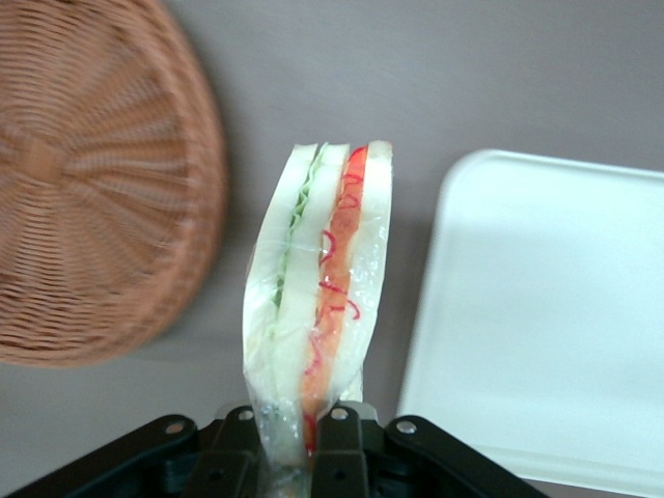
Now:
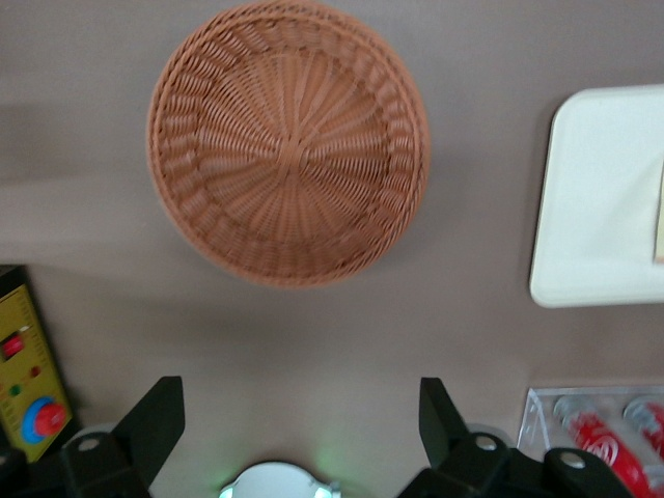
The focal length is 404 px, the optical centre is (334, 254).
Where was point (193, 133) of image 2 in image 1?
out of view
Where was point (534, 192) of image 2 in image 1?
[416, 290]
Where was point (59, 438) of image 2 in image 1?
out of view
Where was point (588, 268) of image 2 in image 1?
[490, 418]
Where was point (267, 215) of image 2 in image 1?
[9, 245]
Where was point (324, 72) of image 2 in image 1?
[100, 45]
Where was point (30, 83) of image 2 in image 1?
out of view
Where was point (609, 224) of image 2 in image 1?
[524, 360]
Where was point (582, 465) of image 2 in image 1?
on the gripper
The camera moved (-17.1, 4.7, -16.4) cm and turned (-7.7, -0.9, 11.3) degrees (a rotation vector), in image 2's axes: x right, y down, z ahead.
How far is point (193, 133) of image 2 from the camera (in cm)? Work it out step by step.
In image 1: out of view, so can't triangulate
Depth ≈ 44.3 cm
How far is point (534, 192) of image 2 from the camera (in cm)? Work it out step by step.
In image 1: (416, 290)
Lens distortion: small
With the camera's turn undone = (416, 290) rotated by (7.7, 0.9, -11.3) degrees = (423, 219)
Parallax in x = 423 − 534 = -111 px
Pixels from centre = 423 − 334 = 89 px
Depth = (focal length × move right − pixels from centre × move ahead) ÷ parallax = (404 × (-17.1) − 89 × (-16.4)) ÷ (-111) = (-6908.4 − (-1459.6)) ÷ (-111) = -5448.8 ÷ (-111) = 49.1 cm
